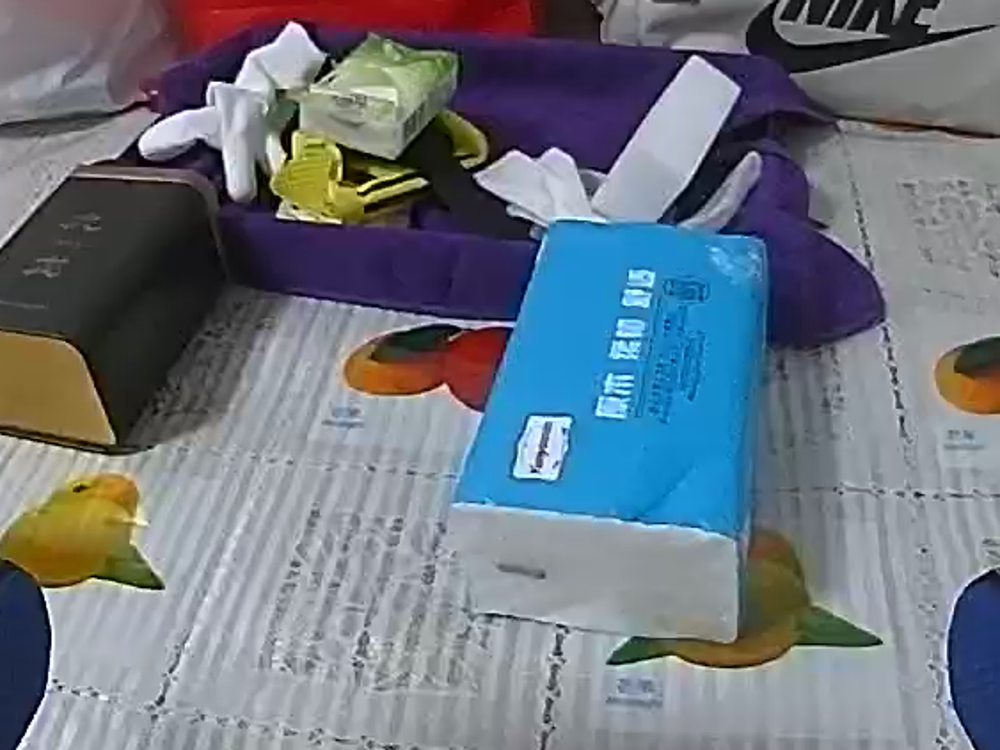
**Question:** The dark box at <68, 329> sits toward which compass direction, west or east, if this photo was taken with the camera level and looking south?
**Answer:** east

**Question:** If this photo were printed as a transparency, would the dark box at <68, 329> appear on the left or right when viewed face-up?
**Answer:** left

